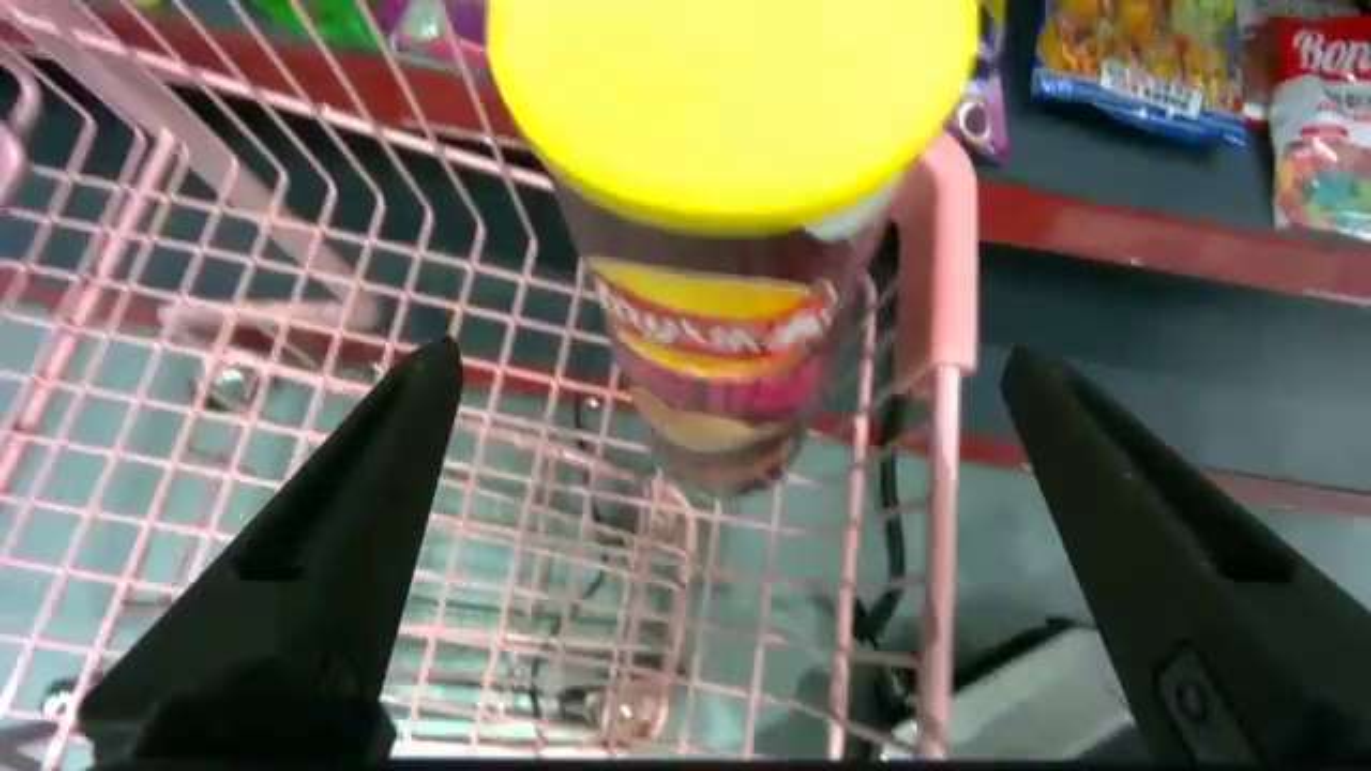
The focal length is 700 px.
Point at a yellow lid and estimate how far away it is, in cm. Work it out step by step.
Position in the image: (725, 116)
Opposite edges: (515, 116), (943, 116)
Span in the image = 943 - 515 = 428 px
Physical span: about 6.3 cm
Depth = focal length * physical span / span in the image = 700 * 6.3 / 428 = 10.3 cm
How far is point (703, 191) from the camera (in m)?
0.10
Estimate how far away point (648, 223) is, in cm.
10.5
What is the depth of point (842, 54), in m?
0.10
